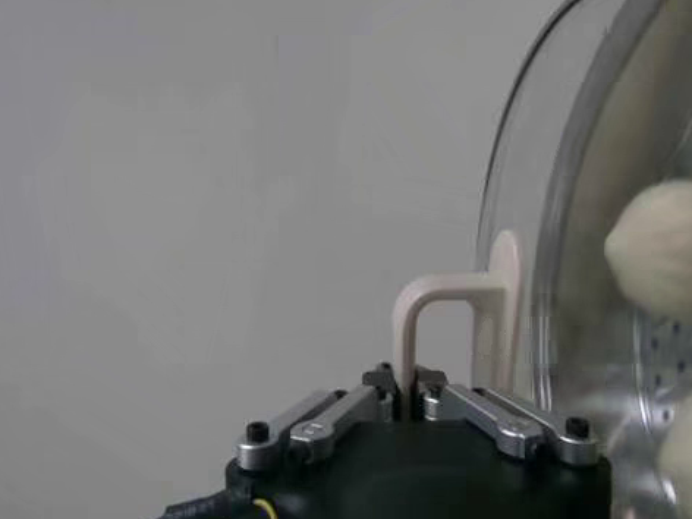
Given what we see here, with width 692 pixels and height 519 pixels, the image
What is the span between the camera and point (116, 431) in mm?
603

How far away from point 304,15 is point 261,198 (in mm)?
195

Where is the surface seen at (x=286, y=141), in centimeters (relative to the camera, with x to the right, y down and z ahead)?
(-6.3, -12.7, 52.4)

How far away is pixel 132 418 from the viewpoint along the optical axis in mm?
598

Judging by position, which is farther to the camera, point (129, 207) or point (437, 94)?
point (129, 207)

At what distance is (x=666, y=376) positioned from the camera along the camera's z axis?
0.928 ft

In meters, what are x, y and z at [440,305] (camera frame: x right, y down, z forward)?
(0.109, 0.053, 0.545)

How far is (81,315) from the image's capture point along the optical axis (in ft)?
1.91

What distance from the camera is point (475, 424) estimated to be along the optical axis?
0.559 ft

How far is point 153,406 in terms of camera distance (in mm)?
593

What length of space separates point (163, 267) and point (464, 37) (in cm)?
41.2

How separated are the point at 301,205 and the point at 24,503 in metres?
0.52

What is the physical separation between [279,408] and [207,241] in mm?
214

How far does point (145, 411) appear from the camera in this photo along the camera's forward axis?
595mm

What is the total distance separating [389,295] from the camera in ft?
1.79

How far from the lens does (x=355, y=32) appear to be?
1.629 ft

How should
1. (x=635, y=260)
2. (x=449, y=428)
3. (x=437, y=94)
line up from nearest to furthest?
(x=449, y=428) → (x=635, y=260) → (x=437, y=94)

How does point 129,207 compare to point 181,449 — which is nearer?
point 129,207

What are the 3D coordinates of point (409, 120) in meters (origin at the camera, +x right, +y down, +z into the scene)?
(0.068, -0.146, 0.508)

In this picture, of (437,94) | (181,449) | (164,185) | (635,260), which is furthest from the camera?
(181,449)

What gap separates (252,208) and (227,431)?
0.890ft

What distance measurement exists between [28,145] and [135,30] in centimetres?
17.7

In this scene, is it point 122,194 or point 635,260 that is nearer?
point 635,260
